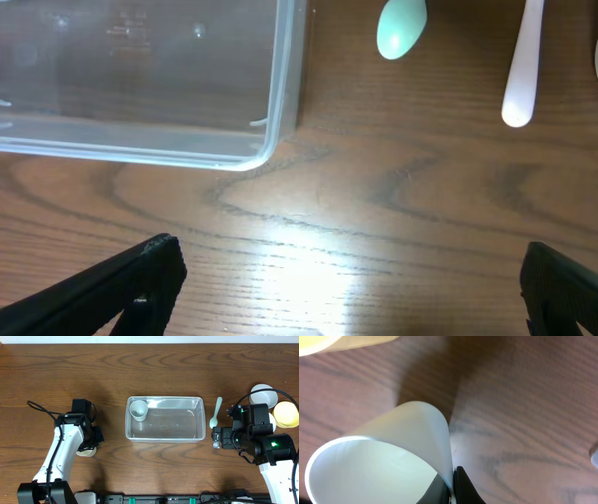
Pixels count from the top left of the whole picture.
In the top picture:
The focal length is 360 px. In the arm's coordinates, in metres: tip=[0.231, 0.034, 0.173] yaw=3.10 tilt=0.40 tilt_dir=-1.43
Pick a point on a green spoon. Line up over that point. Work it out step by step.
Green spoon: pixel (405, 13)
Spot straight below the gripper: (366, 174)
Offset right in the image ≈ 0.028 m
Offset up in the image ≈ 0.120 m
Image right, in the arm's axes = (cos(yaw), sin(yaw)) = (cos(3.10), sin(3.10)) = (-0.999, 0.042)
Image up, in the arm's axes = (-sin(yaw), cos(yaw)) = (-0.042, -0.999)
Move = offset right · image right + offset up · image up = 0.028 · (-0.999, 0.042) + 0.120 · (-0.042, -0.999) = (-0.033, -0.119) m
Goal = tip + move = (0.231, 0.034) + (-0.033, -0.119) = (0.198, -0.085) m
Distance to move = √((-0.033)² + (-0.119)²) = 0.123 m
Lined up before moving (within 0.02 m)? 0.123 ≥ 0.02, so no
